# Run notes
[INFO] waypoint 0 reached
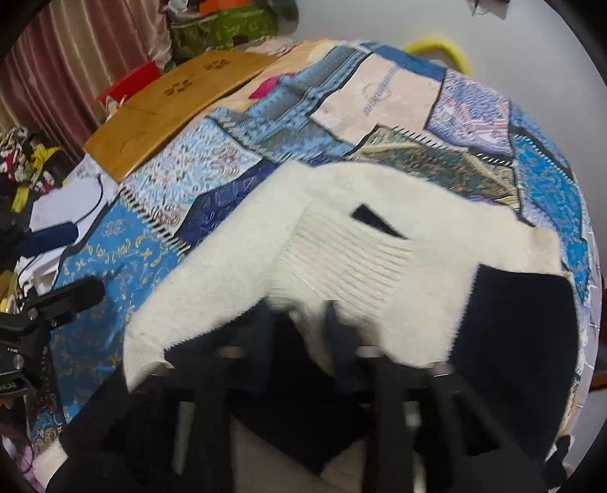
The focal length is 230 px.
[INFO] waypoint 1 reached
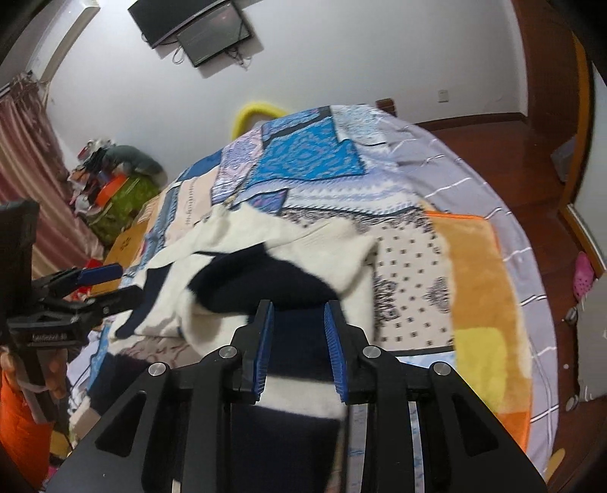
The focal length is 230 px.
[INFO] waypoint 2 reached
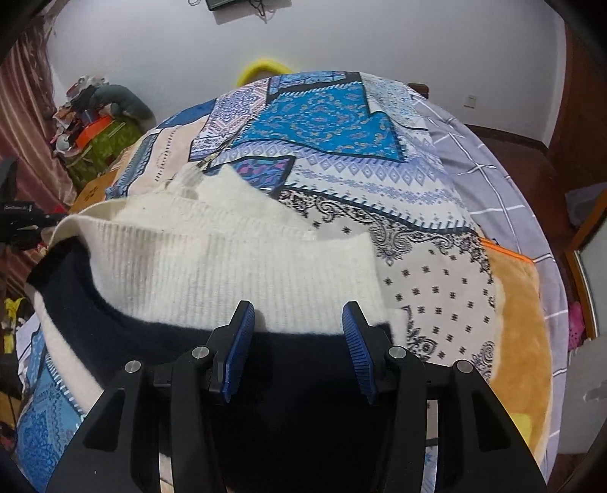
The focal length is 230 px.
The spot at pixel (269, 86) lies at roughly 48.7 cm from the camera.
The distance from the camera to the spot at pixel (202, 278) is 14.4 cm.
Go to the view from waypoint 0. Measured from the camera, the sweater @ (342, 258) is 12.1 cm away.
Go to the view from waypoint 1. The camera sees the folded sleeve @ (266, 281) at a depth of 23.6 cm.
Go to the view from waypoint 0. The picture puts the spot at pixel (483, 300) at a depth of 10.2 cm.
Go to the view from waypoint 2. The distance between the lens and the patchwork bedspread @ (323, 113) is 39.3 cm.
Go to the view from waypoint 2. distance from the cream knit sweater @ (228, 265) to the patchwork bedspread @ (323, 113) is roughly 37.7 cm
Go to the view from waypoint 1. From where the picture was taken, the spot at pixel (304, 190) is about 41.9 cm away.
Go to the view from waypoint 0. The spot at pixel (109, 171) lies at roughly 33.7 cm from the camera.
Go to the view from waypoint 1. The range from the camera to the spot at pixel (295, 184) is 43.0 cm.
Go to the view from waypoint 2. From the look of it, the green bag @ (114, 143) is 107.9 cm from the camera.
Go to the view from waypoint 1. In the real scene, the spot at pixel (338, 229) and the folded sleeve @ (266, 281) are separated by 13.0 cm, point to point.
